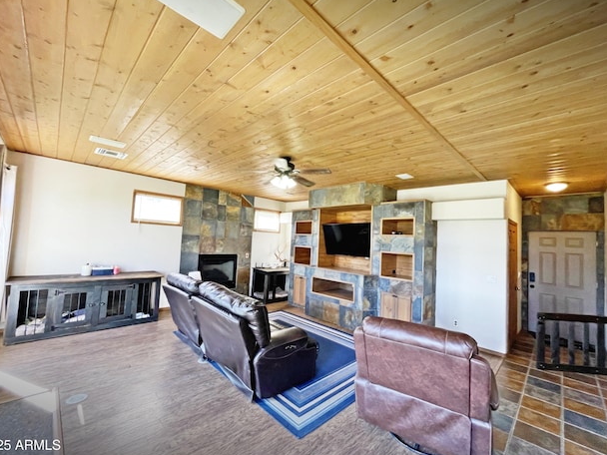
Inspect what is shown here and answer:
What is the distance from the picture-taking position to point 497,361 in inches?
151

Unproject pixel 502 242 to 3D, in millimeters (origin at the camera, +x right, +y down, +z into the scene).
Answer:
(3135, 242, 4177)

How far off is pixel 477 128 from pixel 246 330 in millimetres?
2923

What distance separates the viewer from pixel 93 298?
4192mm

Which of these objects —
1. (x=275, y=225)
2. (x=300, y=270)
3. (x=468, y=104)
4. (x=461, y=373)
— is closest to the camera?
(x=461, y=373)

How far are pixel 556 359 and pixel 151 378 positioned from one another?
5154mm

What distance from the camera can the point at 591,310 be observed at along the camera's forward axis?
4669 mm

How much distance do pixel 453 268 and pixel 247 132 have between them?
13.5ft

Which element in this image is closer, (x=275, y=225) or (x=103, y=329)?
(x=103, y=329)

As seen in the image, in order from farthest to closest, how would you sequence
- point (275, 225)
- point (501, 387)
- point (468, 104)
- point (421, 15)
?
point (275, 225) → point (501, 387) → point (468, 104) → point (421, 15)

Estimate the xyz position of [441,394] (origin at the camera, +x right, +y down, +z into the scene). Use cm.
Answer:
(97, 117, 185)

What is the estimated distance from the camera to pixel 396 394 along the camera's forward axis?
2.07 meters

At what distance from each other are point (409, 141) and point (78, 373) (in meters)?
4.54

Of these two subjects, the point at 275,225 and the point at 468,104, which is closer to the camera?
the point at 468,104

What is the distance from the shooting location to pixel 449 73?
174 cm

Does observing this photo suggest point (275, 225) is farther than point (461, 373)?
Yes

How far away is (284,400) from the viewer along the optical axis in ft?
8.58

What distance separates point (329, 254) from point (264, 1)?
5074 millimetres

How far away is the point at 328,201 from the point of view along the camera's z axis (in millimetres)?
5482

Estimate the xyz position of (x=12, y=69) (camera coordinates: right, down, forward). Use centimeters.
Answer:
(-219, -119, 193)

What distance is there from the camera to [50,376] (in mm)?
2812

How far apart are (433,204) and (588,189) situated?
253 centimetres

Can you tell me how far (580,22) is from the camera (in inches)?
51.1
